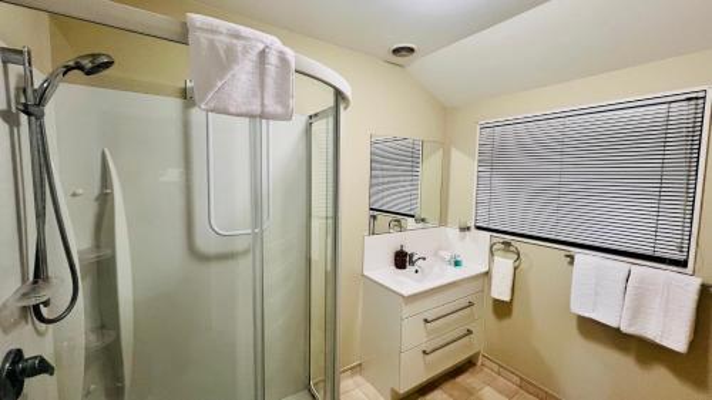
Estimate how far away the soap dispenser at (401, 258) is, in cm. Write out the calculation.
Endpoints: (401, 244), (400, 269)
Actual size ≈ 18.4 cm
Size in the image = √((401 − 400)² + (269 − 244)²) = 25 px
Focal length ≈ 280 px
Distance from the camera = focal length × actual size ÷ size in the image = 280 × 18.4 ÷ 25 = 206.1 cm
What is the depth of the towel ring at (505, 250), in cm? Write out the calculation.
Endpoints: (490, 244), (521, 259)
Actual size ≈ 24.7 cm
Size in the image = √((521 − 490)² + (259 − 244)²) = 34 px
Distance from the camera = focal length × actual size ÷ size in the image = 280 × 24.7 ÷ 34 = 203.4 cm
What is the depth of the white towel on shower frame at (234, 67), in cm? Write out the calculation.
Endpoints: (189, 66), (295, 66)
Actual size ≈ 27.5 cm
Size in the image = 295 − 189 = 106 px
Distance from the camera = focal length × actual size ÷ size in the image = 280 × 27.5 ÷ 106 = 72.6 cm
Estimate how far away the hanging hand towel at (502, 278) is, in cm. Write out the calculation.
Endpoints: (504, 257), (500, 300)
Actual size ≈ 31.3 cm
Size in the image = √((504 − 500)² + (300 − 257)²) = 43 px
Distance from the camera = focal length × actual size ÷ size in the image = 280 × 31.3 ÷ 43 = 203.8 cm
